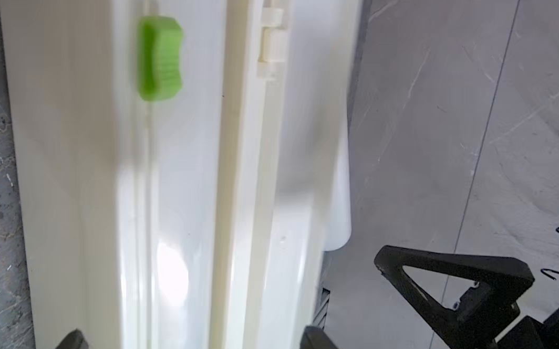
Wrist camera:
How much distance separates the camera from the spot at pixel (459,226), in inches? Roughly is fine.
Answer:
About 25 in.
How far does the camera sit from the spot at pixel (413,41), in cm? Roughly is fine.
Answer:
About 62 cm.
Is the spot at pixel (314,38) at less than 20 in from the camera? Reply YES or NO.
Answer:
YES.
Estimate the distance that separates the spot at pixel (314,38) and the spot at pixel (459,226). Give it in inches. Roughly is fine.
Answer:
About 21 in.
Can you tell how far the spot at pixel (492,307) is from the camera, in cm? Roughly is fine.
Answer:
About 24 cm.
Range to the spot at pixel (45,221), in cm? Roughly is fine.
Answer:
About 13 cm.
